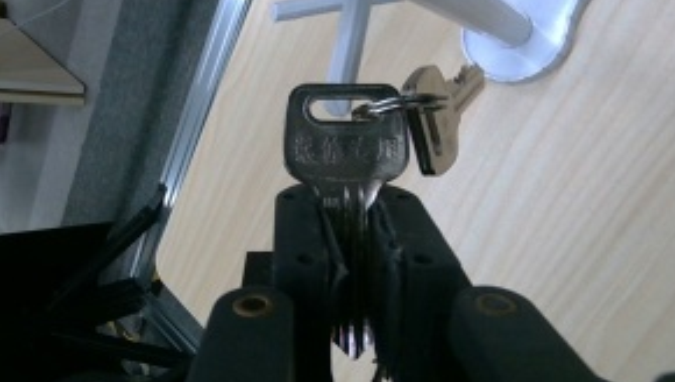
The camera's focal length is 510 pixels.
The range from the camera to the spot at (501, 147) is 31.2 centimetres.
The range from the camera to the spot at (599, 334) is 29.3 centimetres.
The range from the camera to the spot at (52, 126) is 152.7 centimetres.
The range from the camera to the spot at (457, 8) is 19.8 centimetres.
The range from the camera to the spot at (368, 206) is 9.9 centimetres.
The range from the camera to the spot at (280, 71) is 38.6 centimetres.
